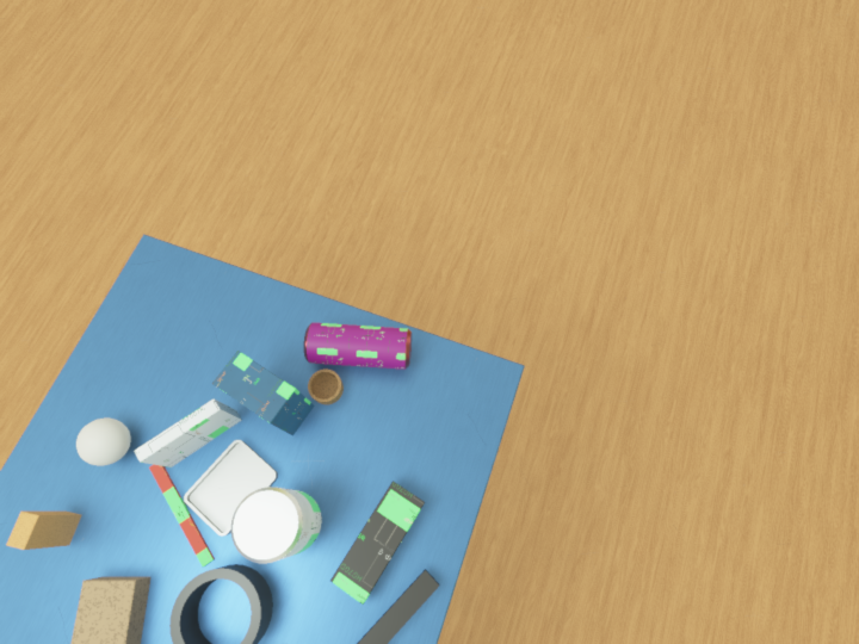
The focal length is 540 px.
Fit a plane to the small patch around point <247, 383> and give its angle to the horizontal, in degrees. about 0°
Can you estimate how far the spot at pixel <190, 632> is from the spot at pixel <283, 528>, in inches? about 7 inches
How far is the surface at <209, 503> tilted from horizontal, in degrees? about 0°
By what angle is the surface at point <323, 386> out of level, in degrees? about 0°
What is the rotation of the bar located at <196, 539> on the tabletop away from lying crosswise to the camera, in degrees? about 54°
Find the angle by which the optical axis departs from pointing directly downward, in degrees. about 19°
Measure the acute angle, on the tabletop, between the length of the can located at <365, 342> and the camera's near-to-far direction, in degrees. about 86°
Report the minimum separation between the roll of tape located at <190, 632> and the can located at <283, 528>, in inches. about 1 inch
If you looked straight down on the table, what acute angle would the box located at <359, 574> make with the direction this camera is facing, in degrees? about 32°
